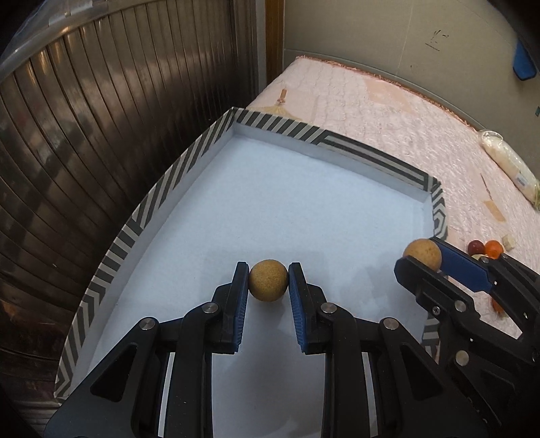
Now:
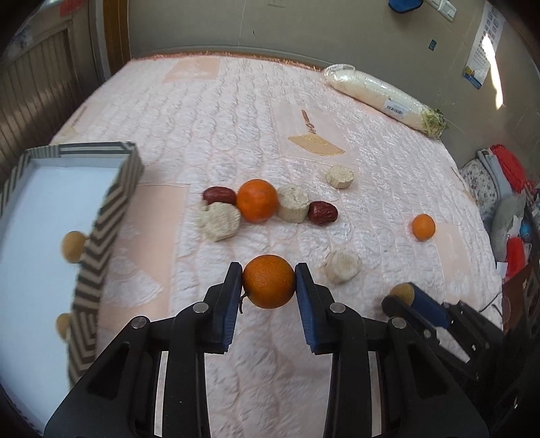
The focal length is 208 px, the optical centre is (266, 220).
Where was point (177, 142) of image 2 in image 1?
hidden
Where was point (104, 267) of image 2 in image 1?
hidden
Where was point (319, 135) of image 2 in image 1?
[494, 202]
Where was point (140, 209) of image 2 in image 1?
hidden
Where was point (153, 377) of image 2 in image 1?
on the gripper
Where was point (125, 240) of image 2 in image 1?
hidden
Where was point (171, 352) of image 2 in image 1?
on the gripper
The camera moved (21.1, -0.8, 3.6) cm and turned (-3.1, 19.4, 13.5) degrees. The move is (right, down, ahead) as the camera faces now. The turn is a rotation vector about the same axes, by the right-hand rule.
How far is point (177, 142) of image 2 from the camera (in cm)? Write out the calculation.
Same point in image 1: hidden, so can't triangulate
Depth by eye ≈ 20.6 cm
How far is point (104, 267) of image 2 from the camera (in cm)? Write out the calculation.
Same point in image 1: hidden, so can't triangulate
Depth by eye ≈ 12.3 cm
